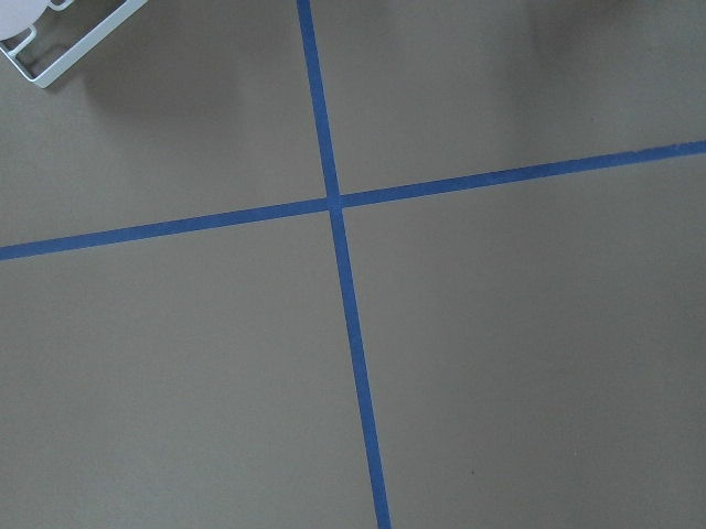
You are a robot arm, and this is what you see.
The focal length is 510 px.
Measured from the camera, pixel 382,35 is 387 mm away.
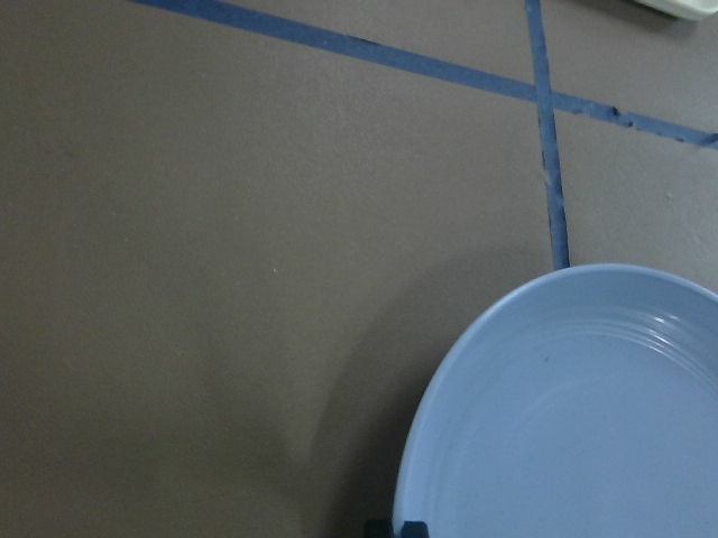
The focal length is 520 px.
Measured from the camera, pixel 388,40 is 227 mm away.
